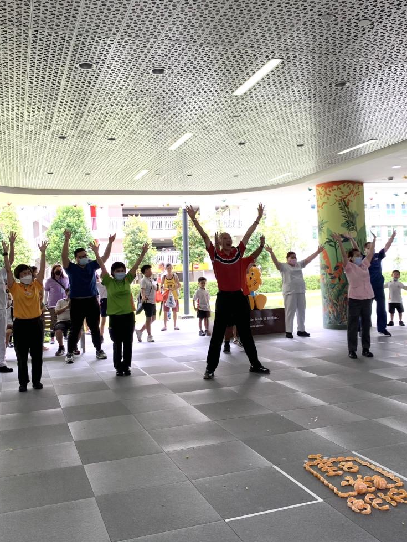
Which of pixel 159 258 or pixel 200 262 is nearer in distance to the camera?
pixel 200 262

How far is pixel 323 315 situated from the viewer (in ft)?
42.7

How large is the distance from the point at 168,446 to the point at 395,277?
922 cm

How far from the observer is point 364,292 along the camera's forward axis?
8.43 meters

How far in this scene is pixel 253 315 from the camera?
1125cm

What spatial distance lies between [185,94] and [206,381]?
3.74 meters

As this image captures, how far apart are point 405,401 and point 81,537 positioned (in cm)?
391

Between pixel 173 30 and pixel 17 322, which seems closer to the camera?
pixel 173 30

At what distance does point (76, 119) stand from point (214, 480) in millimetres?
5367

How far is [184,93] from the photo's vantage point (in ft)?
21.4

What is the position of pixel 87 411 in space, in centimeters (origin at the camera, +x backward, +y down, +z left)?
(-583, 155, 128)

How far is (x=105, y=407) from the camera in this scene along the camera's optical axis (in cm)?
593

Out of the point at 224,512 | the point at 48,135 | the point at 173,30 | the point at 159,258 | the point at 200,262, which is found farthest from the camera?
the point at 159,258

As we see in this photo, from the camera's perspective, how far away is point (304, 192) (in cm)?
1453

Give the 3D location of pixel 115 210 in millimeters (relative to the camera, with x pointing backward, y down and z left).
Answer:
(-40103, -4584, 6719)

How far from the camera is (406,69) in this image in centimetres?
606

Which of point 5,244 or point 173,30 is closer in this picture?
point 173,30

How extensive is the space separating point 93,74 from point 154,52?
86 centimetres

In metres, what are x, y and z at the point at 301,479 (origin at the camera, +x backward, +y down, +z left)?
(-3.77, 1.48, -0.69)

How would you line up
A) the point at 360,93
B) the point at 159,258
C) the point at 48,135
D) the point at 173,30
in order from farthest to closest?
the point at 159,258 → the point at 48,135 → the point at 360,93 → the point at 173,30

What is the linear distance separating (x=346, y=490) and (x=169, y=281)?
33.8 feet

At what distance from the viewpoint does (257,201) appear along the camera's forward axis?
18265 mm

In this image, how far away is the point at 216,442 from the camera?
15.1ft
